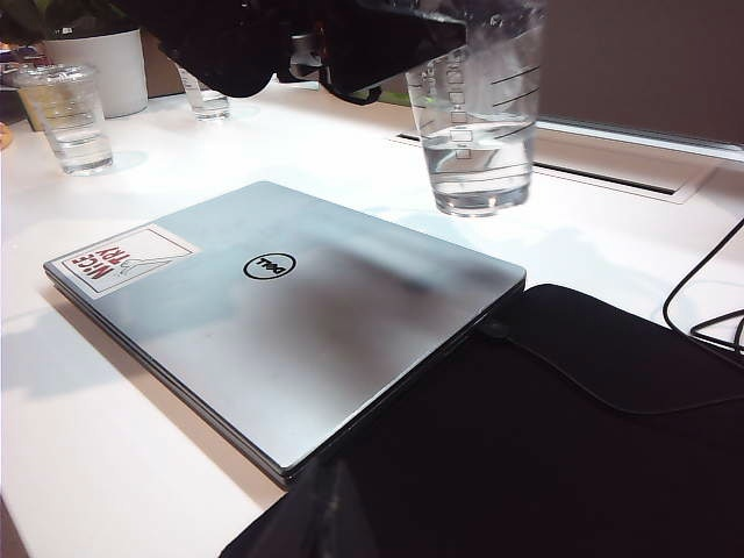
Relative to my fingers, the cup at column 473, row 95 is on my right.
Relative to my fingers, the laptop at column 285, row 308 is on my left.
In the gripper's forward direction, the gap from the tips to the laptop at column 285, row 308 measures 23.1 cm.
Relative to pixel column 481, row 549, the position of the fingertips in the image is higher.
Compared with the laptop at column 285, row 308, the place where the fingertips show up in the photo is lower.
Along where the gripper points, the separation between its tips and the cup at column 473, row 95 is 24.9 cm.
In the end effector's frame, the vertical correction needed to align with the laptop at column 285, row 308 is 12.3 cm down.
